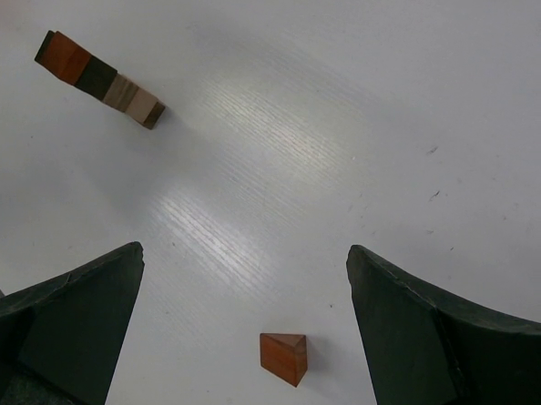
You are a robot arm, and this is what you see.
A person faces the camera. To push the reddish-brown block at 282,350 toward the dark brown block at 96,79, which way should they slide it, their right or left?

Right

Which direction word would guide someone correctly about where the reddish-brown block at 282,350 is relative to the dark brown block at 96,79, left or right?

Right

